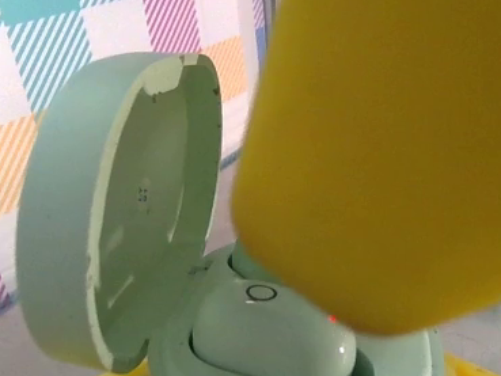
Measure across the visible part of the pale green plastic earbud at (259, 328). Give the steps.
Real size ≈ 2.0 cm
Endpoints: (201, 305), (354, 366)
Size in the image = √((354 - 201)² + (366 - 305)²) = 165 px
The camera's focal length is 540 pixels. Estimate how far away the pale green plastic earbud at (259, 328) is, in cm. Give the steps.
Depth = focal length × real size / size in the image = 540 × 2.0 / 165 = 6.5 cm
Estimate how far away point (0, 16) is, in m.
0.50
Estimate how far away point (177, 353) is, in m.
0.06
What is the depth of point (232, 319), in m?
0.06
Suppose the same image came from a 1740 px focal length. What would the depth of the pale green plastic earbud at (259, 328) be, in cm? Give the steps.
Depth = focal length × real size / size in the image = 1740 × 2.0 / 165 = 21.1 cm
